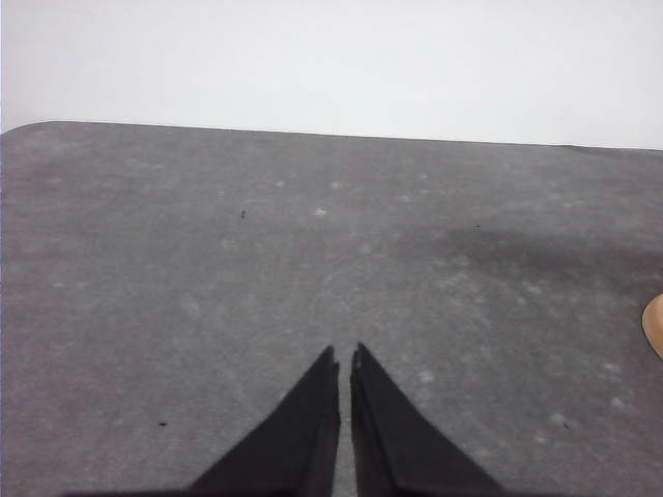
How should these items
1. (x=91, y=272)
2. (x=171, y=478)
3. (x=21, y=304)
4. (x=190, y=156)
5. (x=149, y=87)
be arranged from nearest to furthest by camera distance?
(x=171, y=478) < (x=21, y=304) < (x=91, y=272) < (x=190, y=156) < (x=149, y=87)

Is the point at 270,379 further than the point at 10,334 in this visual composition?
No

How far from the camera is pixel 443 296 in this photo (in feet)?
1.206

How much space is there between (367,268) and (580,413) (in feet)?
0.609

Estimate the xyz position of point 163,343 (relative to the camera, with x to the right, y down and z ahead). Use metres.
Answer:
(-0.117, 0.061, 0.303)

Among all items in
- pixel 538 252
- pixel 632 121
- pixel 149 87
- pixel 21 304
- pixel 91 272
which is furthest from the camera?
pixel 632 121

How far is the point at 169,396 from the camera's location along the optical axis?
267 mm

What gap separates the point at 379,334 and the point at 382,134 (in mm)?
451

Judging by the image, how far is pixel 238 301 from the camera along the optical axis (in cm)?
34.5

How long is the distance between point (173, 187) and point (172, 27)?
0.843 feet

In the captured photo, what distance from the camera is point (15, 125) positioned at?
681 mm

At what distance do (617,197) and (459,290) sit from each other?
31.6 centimetres

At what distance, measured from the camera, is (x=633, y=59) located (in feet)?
2.181

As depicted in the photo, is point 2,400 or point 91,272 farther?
point 91,272

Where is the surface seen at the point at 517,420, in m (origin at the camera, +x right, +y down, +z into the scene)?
(0.097, 0.098, 0.267)

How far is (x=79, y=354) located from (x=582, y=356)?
323 millimetres

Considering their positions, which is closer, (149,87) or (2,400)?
(2,400)

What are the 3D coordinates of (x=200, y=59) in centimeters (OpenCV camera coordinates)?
(-19.7, -25.7, 64.6)

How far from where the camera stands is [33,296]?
33.6 cm

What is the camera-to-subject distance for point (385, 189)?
54.5 cm

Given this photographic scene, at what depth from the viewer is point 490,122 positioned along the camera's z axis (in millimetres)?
706

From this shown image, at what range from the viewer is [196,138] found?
660 mm

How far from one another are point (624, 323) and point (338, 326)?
0.213 meters
